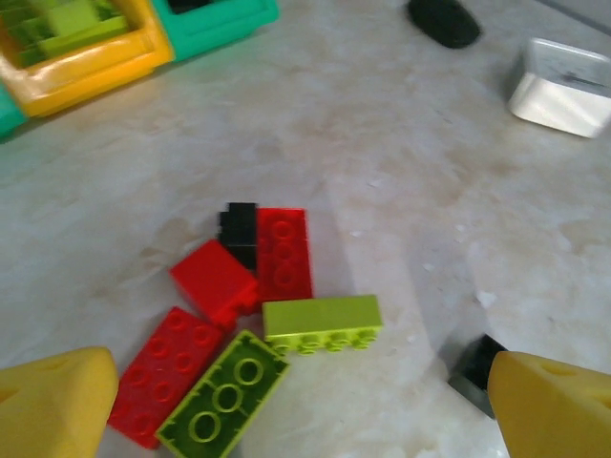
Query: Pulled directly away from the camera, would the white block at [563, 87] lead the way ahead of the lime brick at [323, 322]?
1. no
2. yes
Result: 2
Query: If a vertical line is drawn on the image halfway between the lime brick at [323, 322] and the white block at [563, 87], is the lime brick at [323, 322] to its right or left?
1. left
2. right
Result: 1
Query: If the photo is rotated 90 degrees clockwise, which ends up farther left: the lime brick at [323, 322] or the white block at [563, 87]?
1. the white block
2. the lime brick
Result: 2
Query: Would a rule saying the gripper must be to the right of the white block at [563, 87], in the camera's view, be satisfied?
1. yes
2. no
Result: 2
